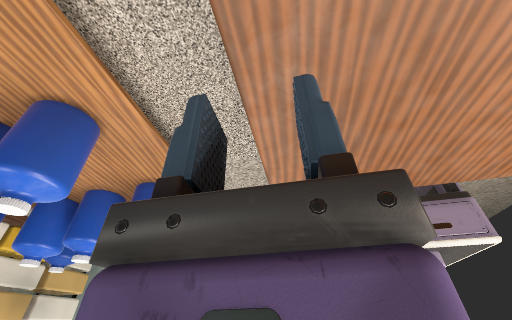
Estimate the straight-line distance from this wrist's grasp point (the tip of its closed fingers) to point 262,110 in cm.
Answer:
28.4

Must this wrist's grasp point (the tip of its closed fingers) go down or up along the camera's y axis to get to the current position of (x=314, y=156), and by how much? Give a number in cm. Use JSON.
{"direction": "down", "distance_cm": 2.6}

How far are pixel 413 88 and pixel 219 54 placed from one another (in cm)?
98.2

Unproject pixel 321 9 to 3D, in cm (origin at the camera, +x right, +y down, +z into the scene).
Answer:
(8.0, -18.5, 27.8)

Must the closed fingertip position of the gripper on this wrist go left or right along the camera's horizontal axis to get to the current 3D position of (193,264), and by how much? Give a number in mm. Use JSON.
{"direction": "left", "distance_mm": 17}

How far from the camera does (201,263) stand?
0.200 ft

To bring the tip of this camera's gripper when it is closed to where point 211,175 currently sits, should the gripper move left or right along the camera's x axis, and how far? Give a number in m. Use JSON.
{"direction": "left", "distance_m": 0.021}

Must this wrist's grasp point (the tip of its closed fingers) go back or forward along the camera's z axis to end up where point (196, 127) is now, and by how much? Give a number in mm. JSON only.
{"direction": "back", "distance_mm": 26}

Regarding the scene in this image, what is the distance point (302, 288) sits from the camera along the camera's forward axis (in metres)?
0.05

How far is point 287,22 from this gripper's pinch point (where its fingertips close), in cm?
22.2

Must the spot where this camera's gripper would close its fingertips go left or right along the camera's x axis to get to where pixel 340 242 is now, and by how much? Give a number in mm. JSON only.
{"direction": "right", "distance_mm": 21}

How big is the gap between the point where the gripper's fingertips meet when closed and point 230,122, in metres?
1.43

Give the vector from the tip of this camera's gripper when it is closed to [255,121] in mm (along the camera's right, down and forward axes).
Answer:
(-1, -46, 299)

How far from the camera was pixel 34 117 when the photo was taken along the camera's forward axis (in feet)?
3.43

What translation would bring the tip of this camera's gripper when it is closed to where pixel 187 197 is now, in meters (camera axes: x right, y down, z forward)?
(-0.022, 0.039, -0.056)

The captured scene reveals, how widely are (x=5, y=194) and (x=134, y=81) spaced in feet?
2.47

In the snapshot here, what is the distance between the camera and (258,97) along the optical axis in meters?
0.38

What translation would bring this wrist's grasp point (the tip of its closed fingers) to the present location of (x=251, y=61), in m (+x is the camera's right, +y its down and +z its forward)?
(-0.006, -0.117, 0.202)

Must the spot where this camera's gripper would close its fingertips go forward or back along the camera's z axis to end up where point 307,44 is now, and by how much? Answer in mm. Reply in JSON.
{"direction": "forward", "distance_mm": 183}

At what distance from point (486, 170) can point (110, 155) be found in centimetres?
182.6
